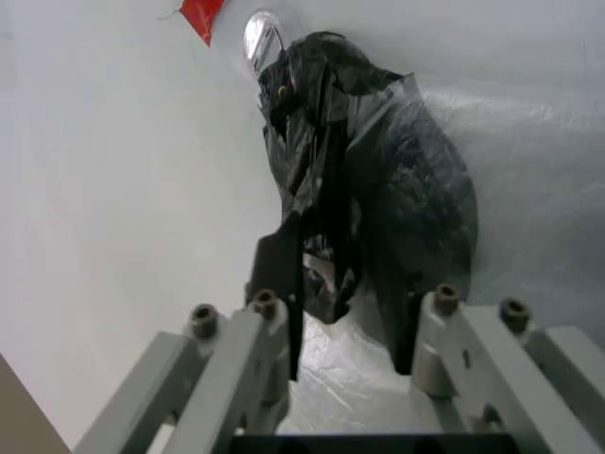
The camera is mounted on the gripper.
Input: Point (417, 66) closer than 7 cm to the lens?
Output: No.
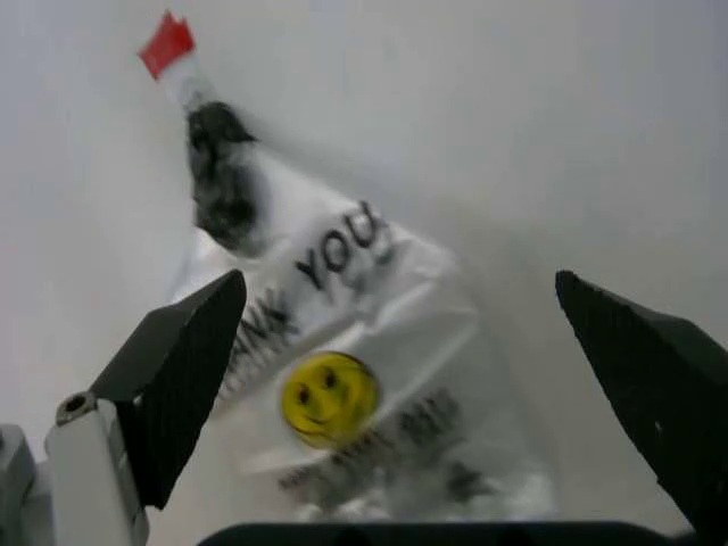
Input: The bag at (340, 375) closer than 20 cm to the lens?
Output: No.
